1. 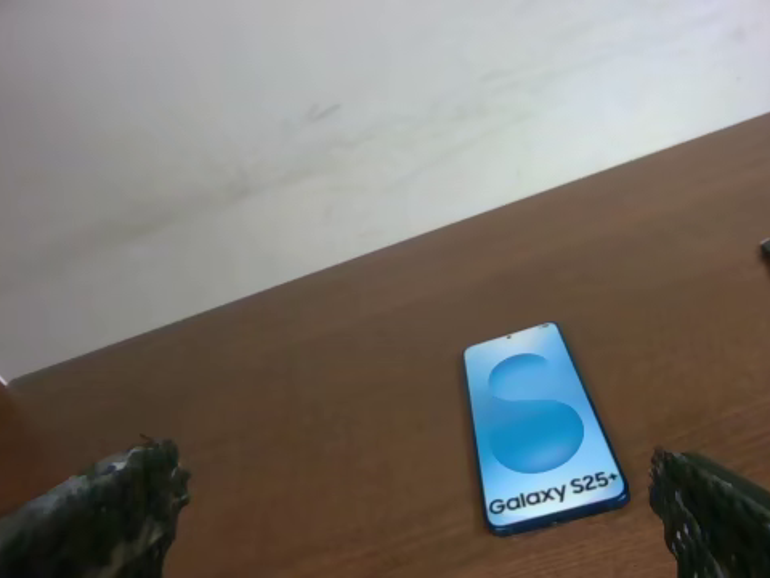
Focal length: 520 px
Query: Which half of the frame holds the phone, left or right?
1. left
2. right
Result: 2
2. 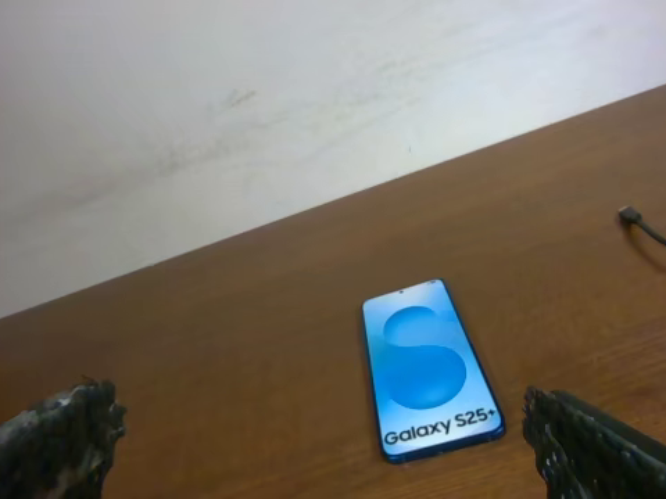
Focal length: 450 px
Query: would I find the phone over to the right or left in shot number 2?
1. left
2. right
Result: 2
